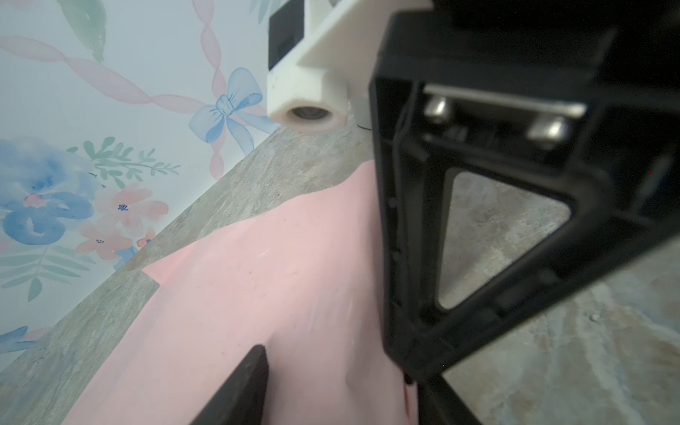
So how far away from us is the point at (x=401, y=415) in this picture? Approximately 3.0 inches.
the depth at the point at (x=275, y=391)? Approximately 3.2 inches.
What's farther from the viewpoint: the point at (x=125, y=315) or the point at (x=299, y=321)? The point at (x=125, y=315) sits farther back.
